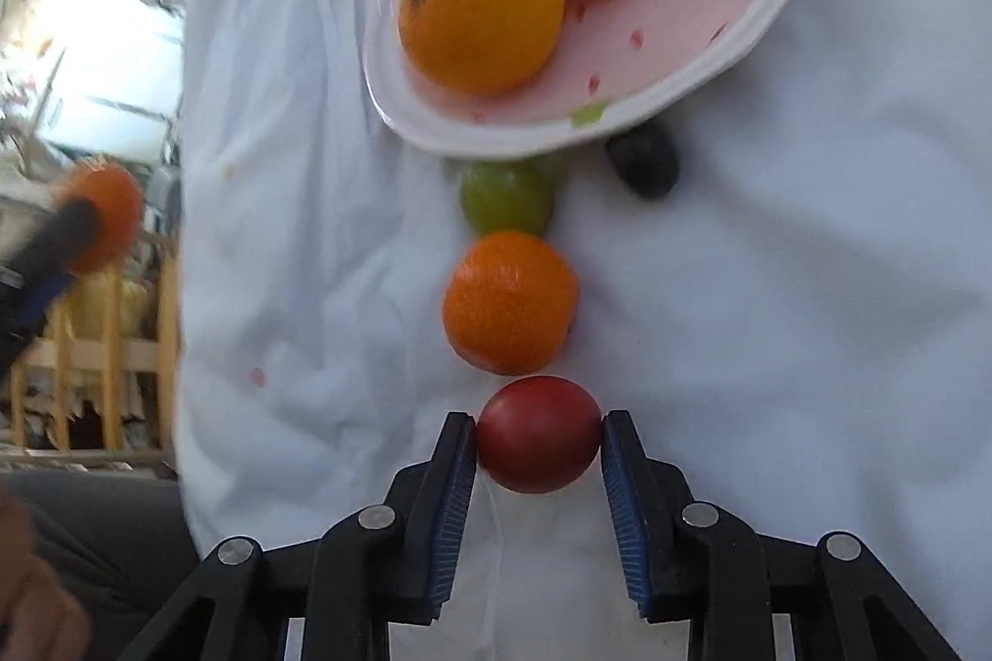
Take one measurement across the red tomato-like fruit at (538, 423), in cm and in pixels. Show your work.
Real span ≈ 3.1 cm
Endpoints: (538, 375), (538, 493)
Apparent span = 493 - 375 = 118 px
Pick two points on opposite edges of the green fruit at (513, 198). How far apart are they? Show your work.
Real span ≈ 3.2 cm
Endpoints: (459, 197), (553, 200)
Apparent span = sqrt((553 - 459)^2 + (200 - 197)^2) = 94 px
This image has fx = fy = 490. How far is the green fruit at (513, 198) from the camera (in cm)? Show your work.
Depth = focal length * real span / apparent span = 490 * 3.2 / 94 = 16.7 cm
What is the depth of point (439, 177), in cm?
18.4
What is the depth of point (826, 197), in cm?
11.4
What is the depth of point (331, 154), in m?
0.212
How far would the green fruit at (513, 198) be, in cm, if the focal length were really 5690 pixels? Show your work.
Depth = focal length * real span / apparent span = 5690 * 3.2 / 94 = 193.7 cm
